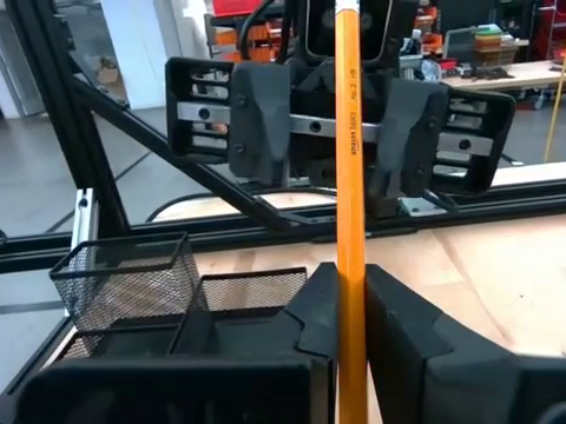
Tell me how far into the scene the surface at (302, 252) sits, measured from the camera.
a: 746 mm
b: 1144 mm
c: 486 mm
c

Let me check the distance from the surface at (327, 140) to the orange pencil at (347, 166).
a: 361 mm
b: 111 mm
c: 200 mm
b

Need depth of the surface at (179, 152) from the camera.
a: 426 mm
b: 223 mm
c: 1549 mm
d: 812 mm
b

